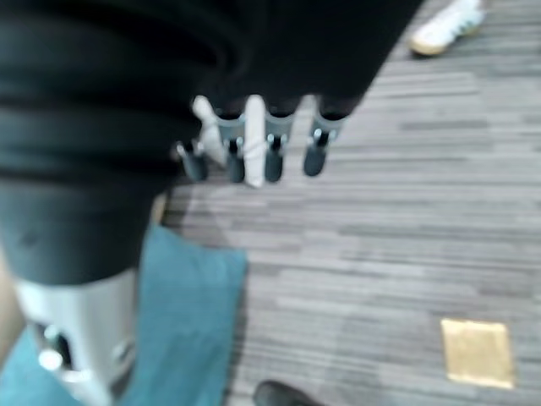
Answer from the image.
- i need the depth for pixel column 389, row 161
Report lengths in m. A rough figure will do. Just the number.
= 0.68
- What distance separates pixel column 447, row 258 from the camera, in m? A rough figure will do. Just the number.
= 0.56
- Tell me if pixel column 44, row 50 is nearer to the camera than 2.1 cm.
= no
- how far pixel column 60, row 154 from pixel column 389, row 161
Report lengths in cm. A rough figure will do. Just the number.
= 73
